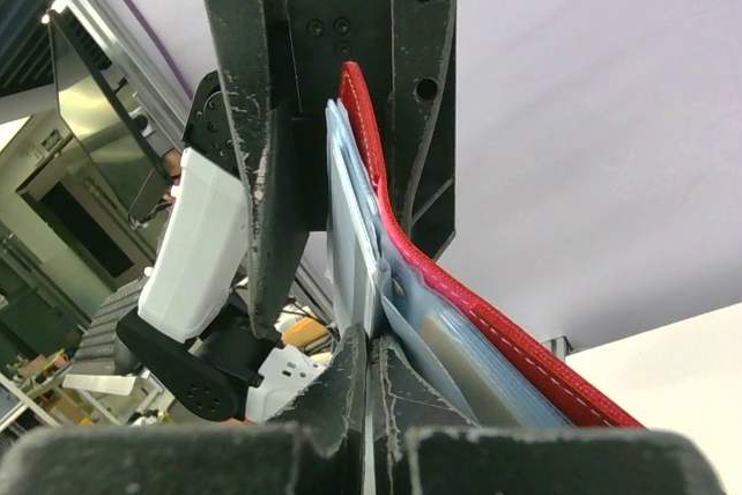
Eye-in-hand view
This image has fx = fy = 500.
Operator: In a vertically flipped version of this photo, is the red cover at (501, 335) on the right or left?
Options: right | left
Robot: right
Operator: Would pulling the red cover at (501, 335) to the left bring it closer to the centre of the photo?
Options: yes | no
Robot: yes
